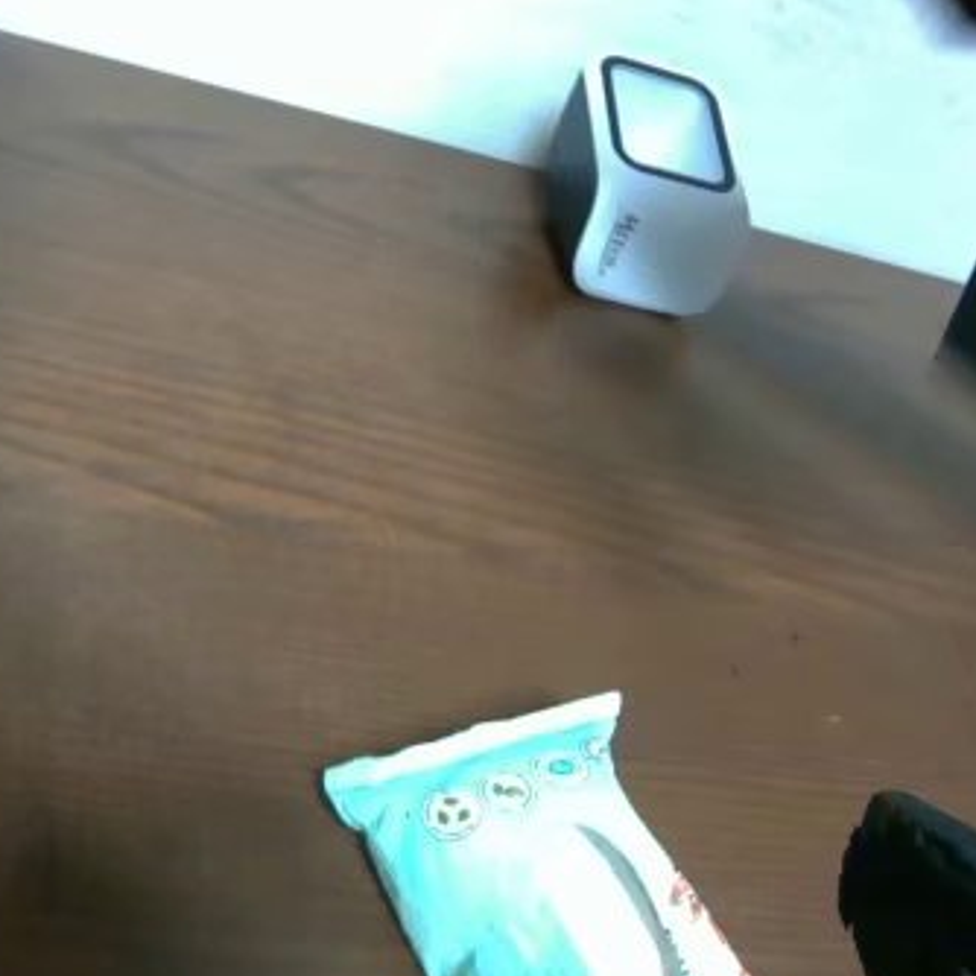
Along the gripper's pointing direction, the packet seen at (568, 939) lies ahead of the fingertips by 7.3 centimetres.
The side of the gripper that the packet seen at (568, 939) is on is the right.
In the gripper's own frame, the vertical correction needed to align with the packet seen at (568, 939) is 10.1 centimetres down.
